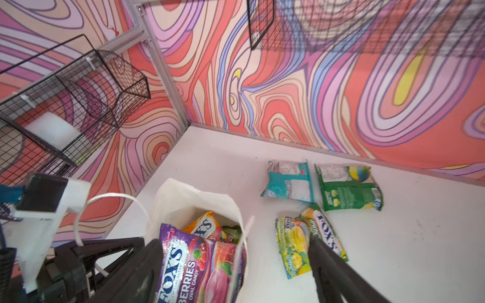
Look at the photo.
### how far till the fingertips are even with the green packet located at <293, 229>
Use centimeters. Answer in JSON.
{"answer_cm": 23.0}

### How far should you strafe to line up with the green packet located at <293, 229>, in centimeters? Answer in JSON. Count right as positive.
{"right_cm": 14.4}

